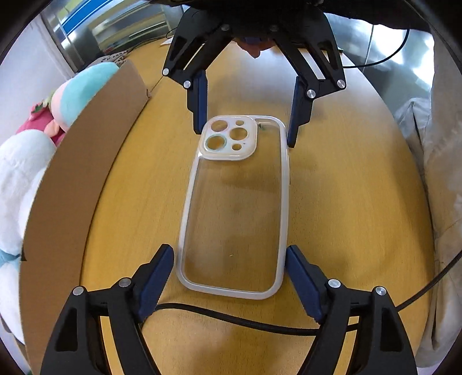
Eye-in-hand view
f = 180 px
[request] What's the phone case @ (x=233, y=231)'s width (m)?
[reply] 0.087
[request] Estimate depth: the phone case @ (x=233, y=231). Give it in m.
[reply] 0.142
